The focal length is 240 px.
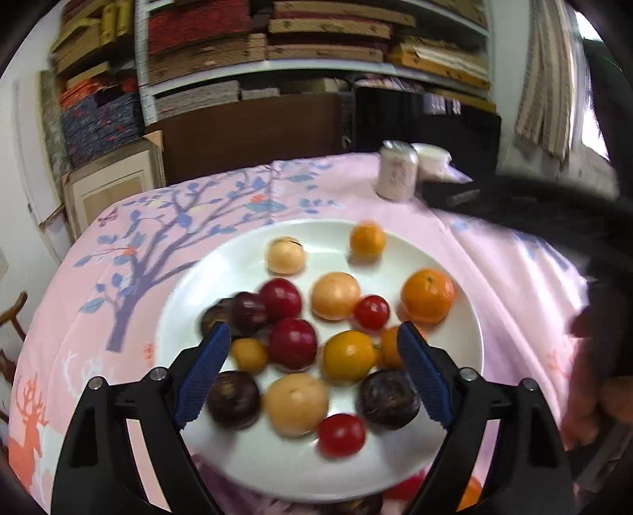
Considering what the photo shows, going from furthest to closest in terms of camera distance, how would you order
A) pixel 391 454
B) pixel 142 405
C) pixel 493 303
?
1. pixel 493 303
2. pixel 391 454
3. pixel 142 405

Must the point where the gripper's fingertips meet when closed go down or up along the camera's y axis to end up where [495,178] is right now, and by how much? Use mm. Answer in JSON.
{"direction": "up", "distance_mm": 66}

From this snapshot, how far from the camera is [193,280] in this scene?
203mm

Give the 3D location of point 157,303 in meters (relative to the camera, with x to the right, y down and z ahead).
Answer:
(-0.167, 0.046, 0.220)

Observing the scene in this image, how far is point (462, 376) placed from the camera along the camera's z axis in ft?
0.218

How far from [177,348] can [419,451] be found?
0.603 ft

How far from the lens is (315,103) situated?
2.960 ft

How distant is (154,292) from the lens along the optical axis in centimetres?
23.2

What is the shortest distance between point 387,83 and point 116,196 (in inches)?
54.79

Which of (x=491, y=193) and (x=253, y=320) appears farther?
(x=253, y=320)

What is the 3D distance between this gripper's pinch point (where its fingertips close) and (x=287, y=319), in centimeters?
3.6

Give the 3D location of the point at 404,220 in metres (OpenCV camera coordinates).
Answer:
(0.135, -0.059, 0.337)

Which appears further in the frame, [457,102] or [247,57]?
[457,102]

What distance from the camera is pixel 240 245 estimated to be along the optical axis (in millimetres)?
243

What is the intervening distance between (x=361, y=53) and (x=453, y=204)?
1147 millimetres

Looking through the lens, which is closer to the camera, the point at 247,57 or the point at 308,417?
the point at 308,417

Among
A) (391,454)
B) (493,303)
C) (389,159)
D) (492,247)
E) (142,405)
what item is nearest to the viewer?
(142,405)

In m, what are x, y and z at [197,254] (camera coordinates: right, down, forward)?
(-0.144, -0.008, 0.279)

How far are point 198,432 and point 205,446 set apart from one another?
1.2 centimetres

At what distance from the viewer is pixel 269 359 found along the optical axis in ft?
0.512

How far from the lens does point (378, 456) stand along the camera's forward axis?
112mm

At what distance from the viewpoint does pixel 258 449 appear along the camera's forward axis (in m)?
0.118

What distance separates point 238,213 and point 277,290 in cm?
21.5

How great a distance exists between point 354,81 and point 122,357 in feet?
4.363

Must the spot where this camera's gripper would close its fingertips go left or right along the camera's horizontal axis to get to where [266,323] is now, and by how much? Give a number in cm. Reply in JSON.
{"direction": "left", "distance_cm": 3.2}

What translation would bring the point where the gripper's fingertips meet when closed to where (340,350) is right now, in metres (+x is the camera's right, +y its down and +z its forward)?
(0.017, 0.019, 0.010)

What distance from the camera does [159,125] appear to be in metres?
0.789
